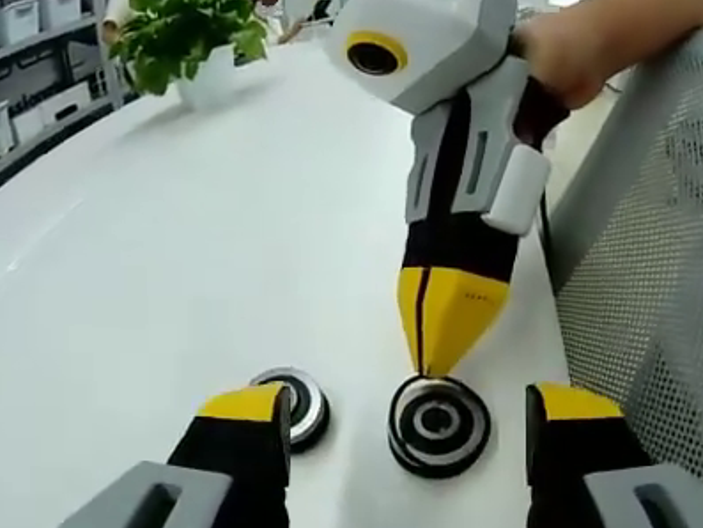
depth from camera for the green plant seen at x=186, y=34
Around 596 mm.
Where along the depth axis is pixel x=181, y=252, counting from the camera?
Around 309 mm.
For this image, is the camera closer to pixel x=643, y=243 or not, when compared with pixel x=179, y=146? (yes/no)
Yes.
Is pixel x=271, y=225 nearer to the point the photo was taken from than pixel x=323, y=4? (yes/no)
Yes.
